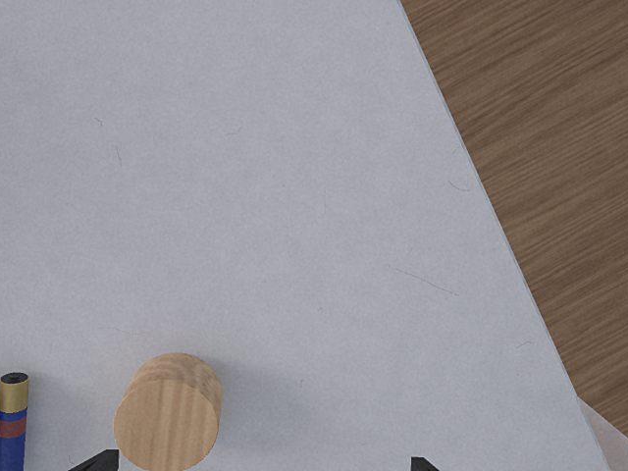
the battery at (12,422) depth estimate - 21.1 cm.
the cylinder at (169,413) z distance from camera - 20.0 cm.
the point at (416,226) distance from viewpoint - 22.3 cm.
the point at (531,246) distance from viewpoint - 103.5 cm.
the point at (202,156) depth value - 20.8 cm.
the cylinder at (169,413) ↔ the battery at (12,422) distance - 6.7 cm.
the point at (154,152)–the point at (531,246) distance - 96.7 cm.
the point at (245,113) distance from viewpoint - 20.7 cm.
